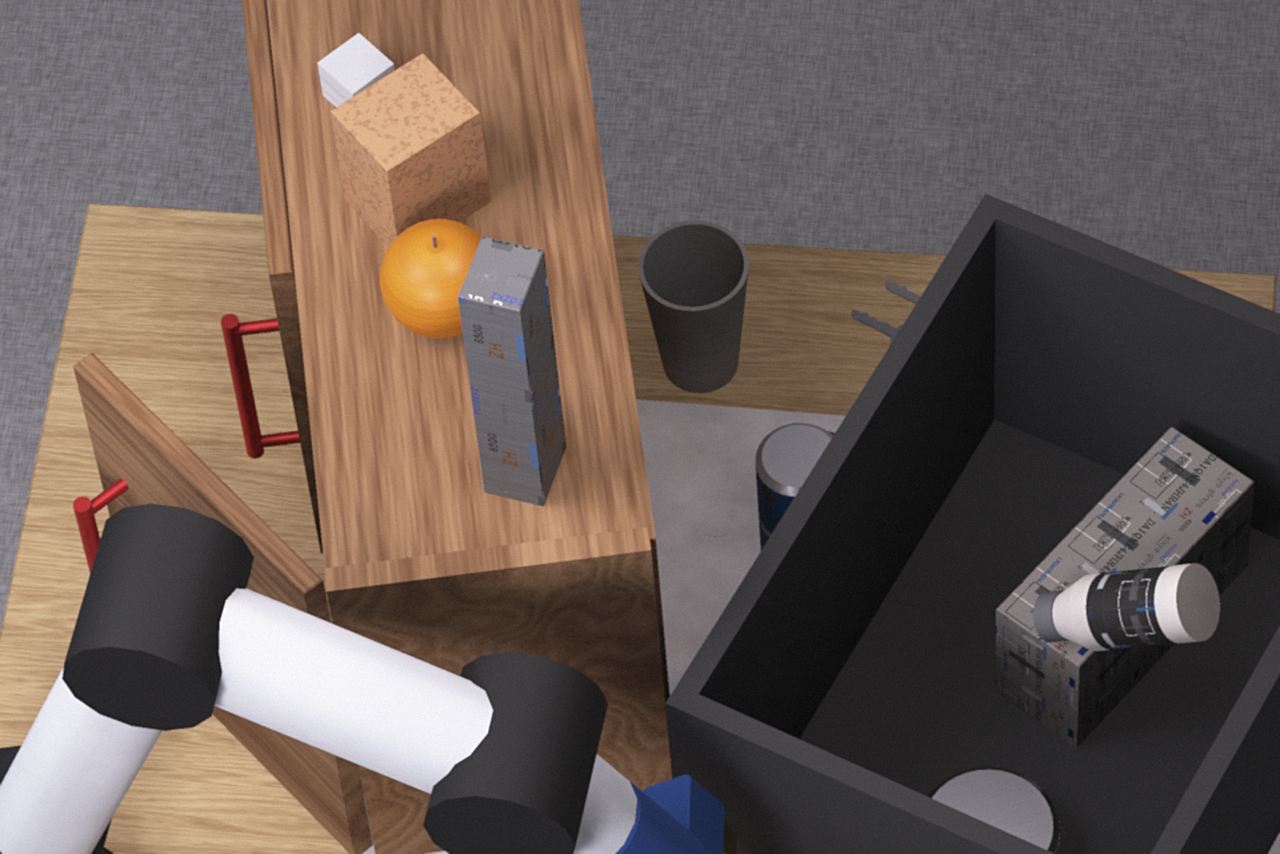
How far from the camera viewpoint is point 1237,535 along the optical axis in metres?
3.326

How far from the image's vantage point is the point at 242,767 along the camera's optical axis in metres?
3.336

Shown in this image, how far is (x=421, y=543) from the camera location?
3054mm

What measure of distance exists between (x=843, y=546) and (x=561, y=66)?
1.086 ft

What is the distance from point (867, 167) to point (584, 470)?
4.391ft

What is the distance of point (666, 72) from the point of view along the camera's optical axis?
14.565 feet

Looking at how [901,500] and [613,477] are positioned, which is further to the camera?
[901,500]

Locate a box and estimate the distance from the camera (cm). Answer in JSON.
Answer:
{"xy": [512, 370], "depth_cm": 295.4}

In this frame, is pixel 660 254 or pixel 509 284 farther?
pixel 660 254

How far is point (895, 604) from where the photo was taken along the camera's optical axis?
3372 millimetres

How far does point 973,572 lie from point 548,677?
0.505 metres

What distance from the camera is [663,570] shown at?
3.398m

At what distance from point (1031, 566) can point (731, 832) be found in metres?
0.350

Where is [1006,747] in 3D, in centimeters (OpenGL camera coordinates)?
(22.3, -19.5, -331.2)

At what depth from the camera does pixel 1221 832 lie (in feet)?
10.191

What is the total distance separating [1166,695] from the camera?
3.326 metres

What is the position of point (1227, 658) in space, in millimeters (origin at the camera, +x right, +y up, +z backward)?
(360, -142, -3339)

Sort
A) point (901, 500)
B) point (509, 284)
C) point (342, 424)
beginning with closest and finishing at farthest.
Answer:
1. point (509, 284)
2. point (342, 424)
3. point (901, 500)
